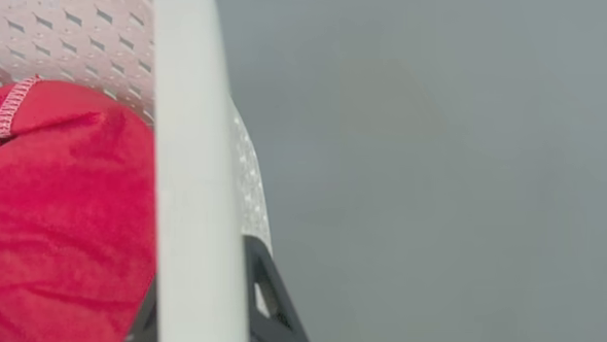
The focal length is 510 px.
delta depth the spot at pixel (584, 102) vs the spot at pixel (10, 69)? Reply in plain English.

Just about 1.7 inches.

How far does the spot at pixel (527, 235) lie from the point of view of this shot? Reply in plain English.

8.0 inches.

Compute the depth of the spot at pixel (596, 177) in camera coordinates. Reply in plain English.

8.0 inches.

I need to know if the spot at pixel (46, 186) is closer than 5 inches to the camera. Answer yes or no.

No.

Let me know the depth of the spot at pixel (22, 257). Reply in plain English.

Depth: 6.2 inches.

How far is the spot at pixel (63, 308) from where the picture was taken? Reply in plain English.

That's 6.1 inches.

What's the 3D distance the spot at pixel (10, 69) to the spot at pixel (527, 235)? Reply in plain English.

Best guess: 7.9 inches.

